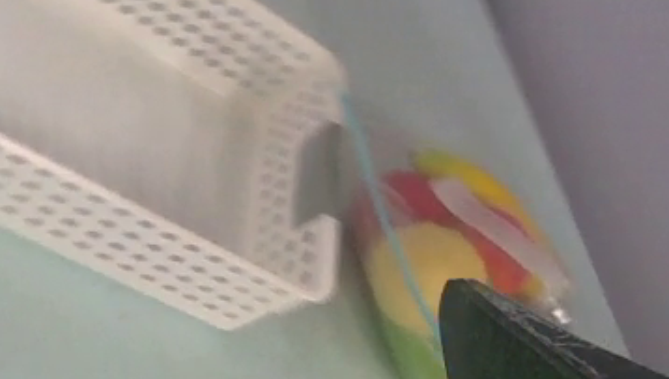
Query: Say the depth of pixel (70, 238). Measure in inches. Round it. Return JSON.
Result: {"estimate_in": 17}
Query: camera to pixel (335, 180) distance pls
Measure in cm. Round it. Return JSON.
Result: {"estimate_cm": 52}
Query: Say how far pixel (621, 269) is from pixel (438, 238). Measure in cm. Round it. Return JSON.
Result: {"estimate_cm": 47}
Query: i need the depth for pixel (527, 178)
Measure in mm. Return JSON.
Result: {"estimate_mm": 893}
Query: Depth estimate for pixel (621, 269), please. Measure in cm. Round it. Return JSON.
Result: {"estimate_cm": 95}
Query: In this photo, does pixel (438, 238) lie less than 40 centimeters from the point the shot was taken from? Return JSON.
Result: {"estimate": false}
